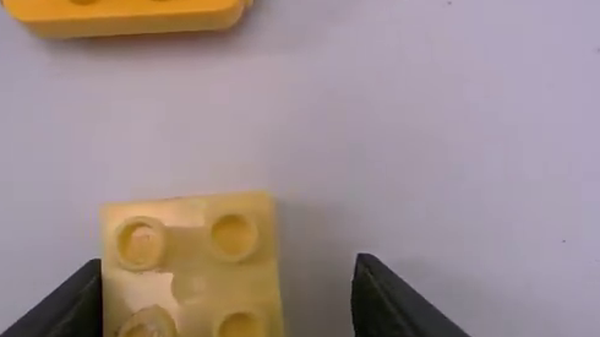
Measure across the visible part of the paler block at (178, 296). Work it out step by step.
Actual size ≈ 3.1 cm
Edge pixels: (103, 298), (280, 294)
Size in the image = sqrt((280 - 103)^2 + (298 - 294)^2) = 177 px
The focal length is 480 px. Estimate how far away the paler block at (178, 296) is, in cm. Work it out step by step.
Depth = focal length * actual size / size in the image = 480 * 3.1 / 177 = 8.4 cm
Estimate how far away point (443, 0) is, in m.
0.120
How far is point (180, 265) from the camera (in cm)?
8.5
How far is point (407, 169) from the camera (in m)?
0.109
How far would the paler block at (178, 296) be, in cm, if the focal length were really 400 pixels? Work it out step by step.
Depth = focal length * actual size / size in the image = 400 * 3.1 / 177 = 7.0 cm
